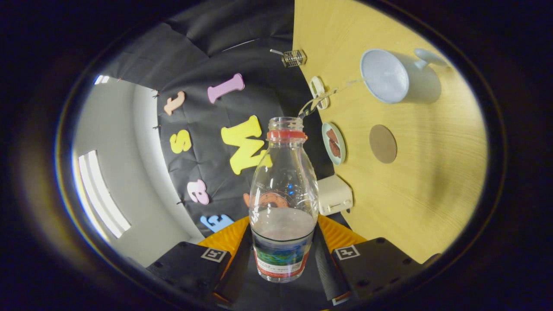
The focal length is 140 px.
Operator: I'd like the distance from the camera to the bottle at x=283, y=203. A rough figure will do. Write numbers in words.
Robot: nine centimetres
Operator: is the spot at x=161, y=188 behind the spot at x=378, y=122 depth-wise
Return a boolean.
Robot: true
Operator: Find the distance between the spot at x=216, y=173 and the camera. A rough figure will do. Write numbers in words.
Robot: ninety-eight centimetres
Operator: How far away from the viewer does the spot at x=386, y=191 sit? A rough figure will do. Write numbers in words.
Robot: twenty-nine centimetres
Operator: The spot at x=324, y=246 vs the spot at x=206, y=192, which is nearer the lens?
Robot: the spot at x=324, y=246
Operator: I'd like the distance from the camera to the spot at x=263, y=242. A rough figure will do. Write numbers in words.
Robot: ten centimetres
